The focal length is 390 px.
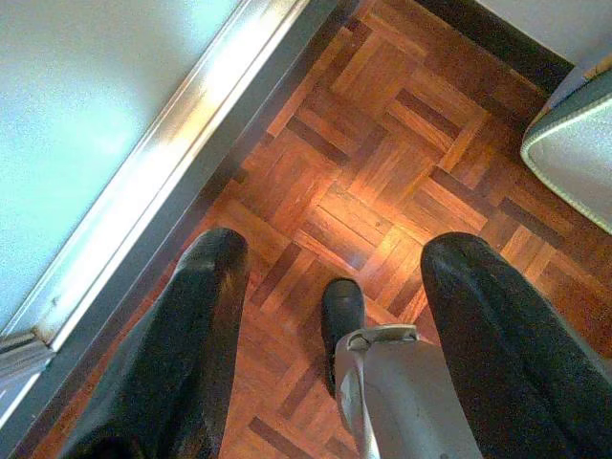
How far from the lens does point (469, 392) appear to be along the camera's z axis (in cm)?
8.2

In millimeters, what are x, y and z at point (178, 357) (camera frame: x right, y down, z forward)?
(-20, 19, 59)

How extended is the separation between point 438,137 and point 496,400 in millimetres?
648

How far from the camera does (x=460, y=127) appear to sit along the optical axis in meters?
0.662

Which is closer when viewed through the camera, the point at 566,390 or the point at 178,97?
the point at 566,390

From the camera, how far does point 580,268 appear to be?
0.646m

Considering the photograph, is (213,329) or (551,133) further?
(551,133)

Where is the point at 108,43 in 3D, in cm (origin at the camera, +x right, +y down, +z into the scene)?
(-18.3, -16.9, 35.4)

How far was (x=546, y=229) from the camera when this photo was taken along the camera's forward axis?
0.649 metres

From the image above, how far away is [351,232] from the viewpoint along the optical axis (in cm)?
65.5

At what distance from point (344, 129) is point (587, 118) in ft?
1.131

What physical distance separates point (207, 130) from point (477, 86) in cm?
45.8

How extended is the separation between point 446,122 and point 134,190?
0.505 metres

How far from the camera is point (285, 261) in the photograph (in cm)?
65.2

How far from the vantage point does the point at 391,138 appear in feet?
2.176

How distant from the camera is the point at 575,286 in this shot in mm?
645

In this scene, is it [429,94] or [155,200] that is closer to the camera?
[155,200]

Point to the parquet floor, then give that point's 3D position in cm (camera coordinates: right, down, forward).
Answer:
(382, 192), at (12.3, -6.1, 65.8)
